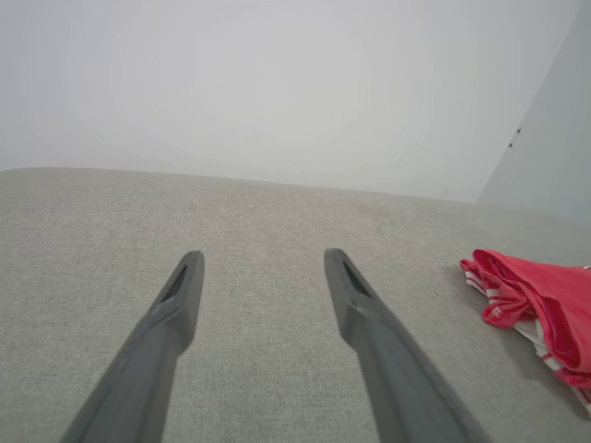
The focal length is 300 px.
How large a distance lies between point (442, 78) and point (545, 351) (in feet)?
1.79

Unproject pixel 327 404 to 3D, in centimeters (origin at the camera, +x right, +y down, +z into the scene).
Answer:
(2.1, 12.1, 20.5)

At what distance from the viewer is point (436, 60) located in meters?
0.60

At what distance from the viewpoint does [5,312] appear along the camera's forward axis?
20.4 cm

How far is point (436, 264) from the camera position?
0.35m

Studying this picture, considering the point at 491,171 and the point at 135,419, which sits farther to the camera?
the point at 491,171

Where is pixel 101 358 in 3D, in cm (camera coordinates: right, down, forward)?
(-13.1, 9.3, 19.4)

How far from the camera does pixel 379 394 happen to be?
0.223 feet

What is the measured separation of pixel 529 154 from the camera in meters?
0.77

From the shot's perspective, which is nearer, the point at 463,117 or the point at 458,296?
the point at 458,296

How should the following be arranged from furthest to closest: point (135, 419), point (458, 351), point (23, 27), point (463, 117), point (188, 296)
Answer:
point (463, 117) → point (23, 27) → point (458, 351) → point (188, 296) → point (135, 419)

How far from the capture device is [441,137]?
700mm

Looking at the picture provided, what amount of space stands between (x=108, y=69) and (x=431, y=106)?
628 millimetres

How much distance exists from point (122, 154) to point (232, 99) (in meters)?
0.24

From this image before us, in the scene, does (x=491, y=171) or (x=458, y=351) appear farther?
(x=491, y=171)

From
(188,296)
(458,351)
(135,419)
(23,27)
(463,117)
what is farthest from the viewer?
(463,117)

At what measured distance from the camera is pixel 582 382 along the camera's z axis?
0.765 ft

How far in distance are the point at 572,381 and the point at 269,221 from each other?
0.973ft

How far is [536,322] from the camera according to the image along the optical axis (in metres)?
0.27

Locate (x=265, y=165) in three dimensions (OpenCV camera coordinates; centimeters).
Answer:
(-6.5, -12.1, 63.7)

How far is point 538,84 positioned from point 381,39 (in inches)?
15.83

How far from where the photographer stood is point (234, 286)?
0.27 metres

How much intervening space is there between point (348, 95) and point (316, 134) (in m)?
0.10
